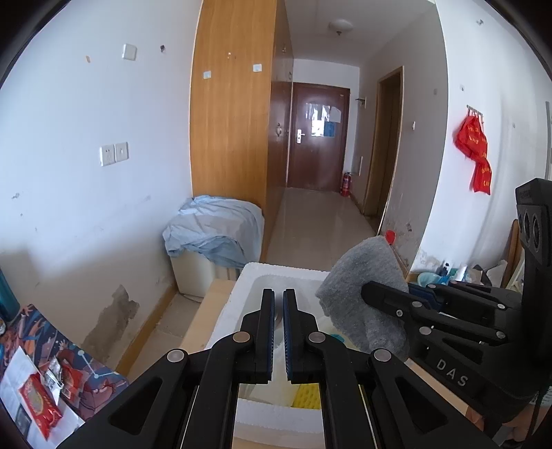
Prompt: distance the spot at pixel 382,123 and the spot at pixel 143,133
(in feet) Answer in JSON.
Response: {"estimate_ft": 8.8}

Prompt: What's the depth to the spot at pixel 181,237 (feet)? Answer in JSON.
Response: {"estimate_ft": 3.8}

Prompt: Compare the depth of the spot at pixel 341,197 and the spot at pixel 143,133. Which is farther? Answer in JSON.
Response: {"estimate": "spot at pixel 341,197"}

Prompt: What's the camera depth reading for the spot at pixel 382,123 (feet)? Answer in JSON.
Response: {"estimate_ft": 7.4}

Prompt: Estimate the camera's range to the spot at pixel 435,228. (in feet) Answer in JSON.
Response: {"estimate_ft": 4.5}

Prompt: What's the length of the vector from the spot at pixel 212,75 to the spot at pixel 305,79 (feet)? Answer in JSON.
Response: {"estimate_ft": 8.8}

